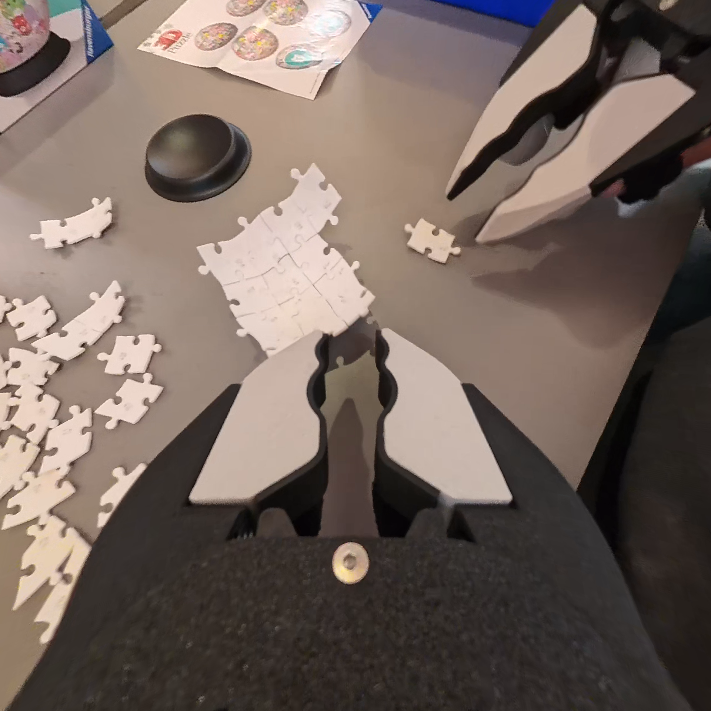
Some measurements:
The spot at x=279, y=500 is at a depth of 6.5 centimetres.
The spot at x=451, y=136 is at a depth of 24.7 centimetres.
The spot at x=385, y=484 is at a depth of 7.3 centimetres.
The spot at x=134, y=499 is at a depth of 6.2 centimetres.
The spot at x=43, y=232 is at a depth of 23.2 centimetres.
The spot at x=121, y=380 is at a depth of 19.9 centimetres.
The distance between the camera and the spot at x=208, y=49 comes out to 30.0 centimetres.
